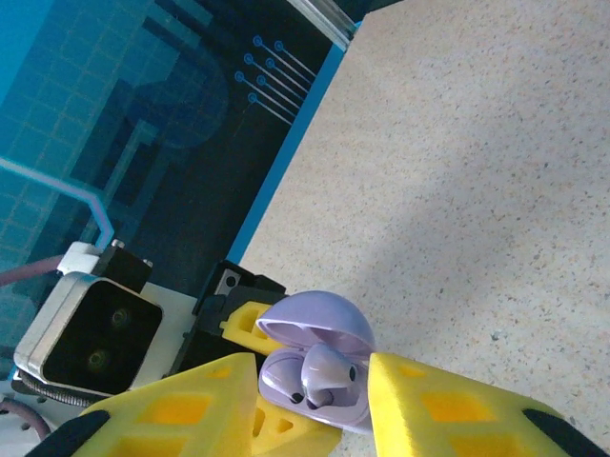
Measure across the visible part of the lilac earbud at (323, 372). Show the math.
True size ≈ 1.7 cm
Edge pixels: (305, 392), (342, 354)
Size in the image = √((342 − 305)² + (392 − 354)²) = 53 px
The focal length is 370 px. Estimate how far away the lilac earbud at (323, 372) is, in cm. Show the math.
Depth = focal length × true size / size in the image = 370 × 1.7 / 53 = 11.9 cm
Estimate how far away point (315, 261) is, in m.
0.511
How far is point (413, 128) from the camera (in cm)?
46.8
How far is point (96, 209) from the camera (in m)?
0.613
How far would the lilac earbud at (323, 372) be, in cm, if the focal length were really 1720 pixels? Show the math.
Depth = focal length × true size / size in the image = 1720 × 1.7 / 53 = 55.2 cm
